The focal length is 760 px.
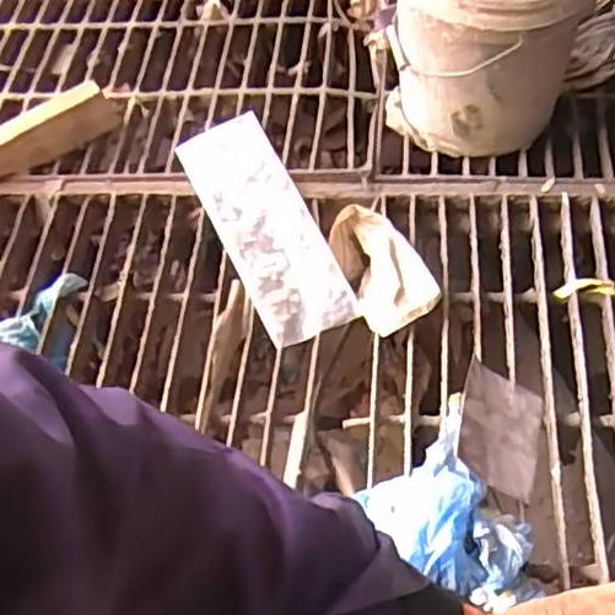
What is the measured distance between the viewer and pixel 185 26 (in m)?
1.375

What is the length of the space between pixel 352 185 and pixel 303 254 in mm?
137

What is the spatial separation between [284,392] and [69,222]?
40.0cm

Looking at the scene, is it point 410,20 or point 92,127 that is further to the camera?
point 92,127

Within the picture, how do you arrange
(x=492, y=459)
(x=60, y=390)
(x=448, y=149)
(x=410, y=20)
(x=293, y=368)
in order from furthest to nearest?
(x=293, y=368) → (x=448, y=149) → (x=410, y=20) → (x=492, y=459) → (x=60, y=390)

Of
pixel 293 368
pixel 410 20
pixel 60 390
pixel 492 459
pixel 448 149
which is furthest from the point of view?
pixel 293 368

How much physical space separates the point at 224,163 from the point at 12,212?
1.034ft

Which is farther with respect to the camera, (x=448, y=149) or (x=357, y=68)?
(x=357, y=68)

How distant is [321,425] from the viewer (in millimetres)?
1130

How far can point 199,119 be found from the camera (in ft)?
4.161

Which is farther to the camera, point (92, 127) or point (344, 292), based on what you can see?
point (92, 127)

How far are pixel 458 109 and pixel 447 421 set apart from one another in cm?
45.3

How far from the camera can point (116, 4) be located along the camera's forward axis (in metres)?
1.467

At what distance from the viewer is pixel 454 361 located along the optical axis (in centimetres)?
112.6

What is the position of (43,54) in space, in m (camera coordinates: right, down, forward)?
(-0.432, -0.419, 1.393)

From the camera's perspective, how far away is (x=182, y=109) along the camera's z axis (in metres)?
1.254

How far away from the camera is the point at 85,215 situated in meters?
1.163

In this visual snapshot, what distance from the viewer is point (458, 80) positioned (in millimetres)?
988

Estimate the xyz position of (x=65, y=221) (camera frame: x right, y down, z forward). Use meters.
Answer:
(-0.339, -0.119, 1.165)

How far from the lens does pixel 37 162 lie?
47.79 inches

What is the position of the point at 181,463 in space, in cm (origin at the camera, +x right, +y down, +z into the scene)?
(-5.5, 7.0, 34.5)

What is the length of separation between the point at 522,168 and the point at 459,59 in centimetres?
23.0

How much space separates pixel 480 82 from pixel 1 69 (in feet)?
2.695
